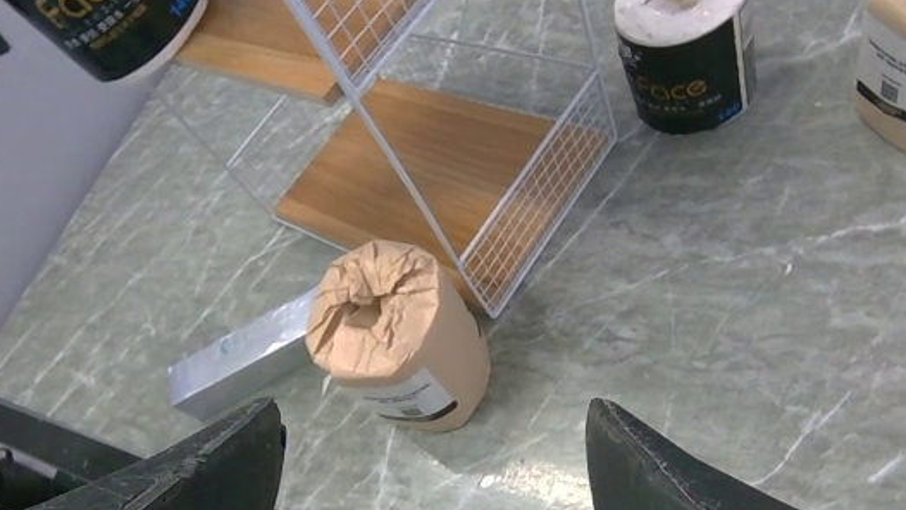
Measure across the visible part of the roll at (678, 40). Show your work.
Real size ≈ 9.7 cm
Edges: (618, 44), (751, 36)
Size in pixels = √((751 - 618)² + (44 - 36)²) = 133 px
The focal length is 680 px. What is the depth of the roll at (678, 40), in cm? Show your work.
Distance = focal length · real size / size in pixels = 680 · 9.7 / 133 = 49.6 cm
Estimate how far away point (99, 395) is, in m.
0.70
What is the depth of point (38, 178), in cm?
86.3
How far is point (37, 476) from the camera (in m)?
0.65
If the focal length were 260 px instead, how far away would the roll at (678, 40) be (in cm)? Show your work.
Distance = focal length · real size / size in pixels = 260 · 9.7 / 133 = 19.0 cm
